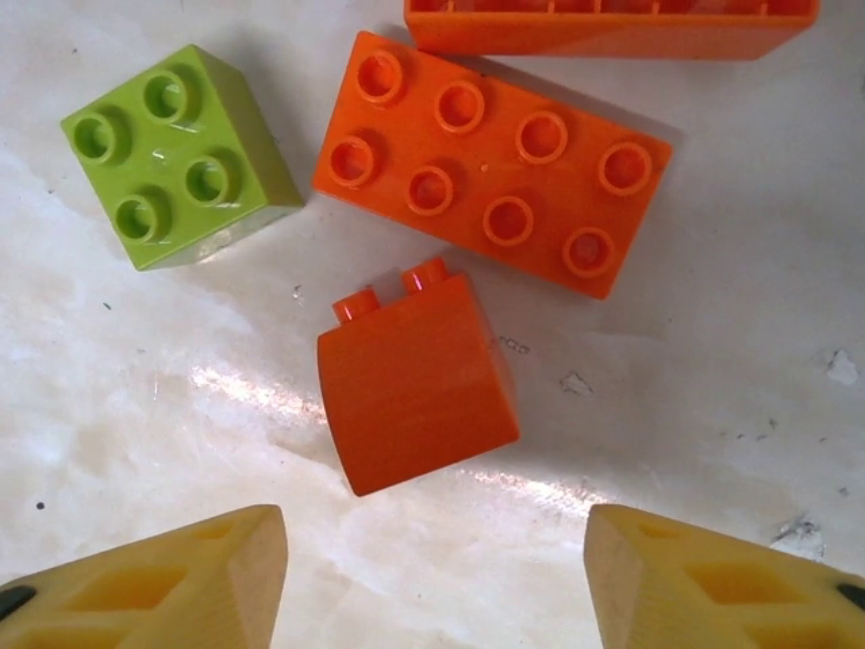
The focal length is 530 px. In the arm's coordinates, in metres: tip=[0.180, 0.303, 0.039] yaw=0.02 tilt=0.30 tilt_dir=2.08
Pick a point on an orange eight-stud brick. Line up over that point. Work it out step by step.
Orange eight-stud brick: pixel (493, 183)
Spot straight below the gripper: (454, 455)
Gap right in the picture ~ 0.008 m
Gap up in the picture ~ 0.061 m
Picture right, in the arm's axes = (cos(yaw), sin(yaw)) = (cos(0.02), sin(0.02)) = (1.000, 0.020)
Picture up, in the arm's axes = (-sin(yaw), cos(yaw)) = (-0.020, 1.000)
Move = gap right * picture right + gap up * picture up = 0.008 * (1.000, 0.020) + 0.061 * (-0.020, 1.000) = (0.007, 0.061) m
Goal = tip + move = (0.180, 0.303) + (0.007, 0.061) = (0.187, 0.364) m
Length of the move = sqrt(0.007**2 + 0.061**2) = 0.061 m
Already lined up (within 0.02 m)? 0.061 >= 0.02, so no
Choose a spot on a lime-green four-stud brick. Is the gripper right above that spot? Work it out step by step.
Lime-green four-stud brick: pixel (176, 156)
Spot straight below the gripper: (454, 455)
Gap right in the picture ~ -0.050 m
Gap up in the picture ~ 0.066 m
Picture right, in the arm's axes = (cos(yaw), sin(yaw)) = (cos(0.02), sin(0.02)) = (1.000, 0.020)
Picture up, in the arm's axes = (-sin(yaw), cos(yaw)) = (-0.020, 1.000)
Move = gap right * picture right + gap up * picture up = -0.050 * (1.000, 0.020) + 0.066 * (-0.020, 1.000) = (-0.051, 0.065) m
Goal = tip + move = (0.180, 0.303) + (-0.051, 0.065) = (0.129, 0.368) m
Length of the move = sqrt((-0.051)**2 + 0.065**2) = 0.083 m
Lined up (within 0.02 m)? 0.083 >= 0.02, so no
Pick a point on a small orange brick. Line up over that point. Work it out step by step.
Small orange brick: pixel (416, 392)
Spot straight below the gripper: (454, 455)
Gap right in the picture ~ -0.005 m
Gap up in the picture ~ 0.023 m
Picture right, in the arm's axes = (cos(yaw), sin(yaw)) = (cos(0.02), sin(0.02)) = (1.000, 0.020)
Picture up, in the arm's axes = (-sin(yaw), cos(yaw)) = (-0.020, 1.000)
Move = gap right * picture right + gap up * picture up = -0.005 * (1.000, 0.020) + 0.023 * (-0.020, 1.000) = (-0.005, 0.023) m
Goal = tip + move = (0.180, 0.303) + (-0.005, 0.023) = (0.175, 0.326) m
Length of the move = sqrt((-0.005)**2 + 0.023**2) = 0.024 m
Already lined up (within 0.02 m)? 0.024 >= 0.02, so no
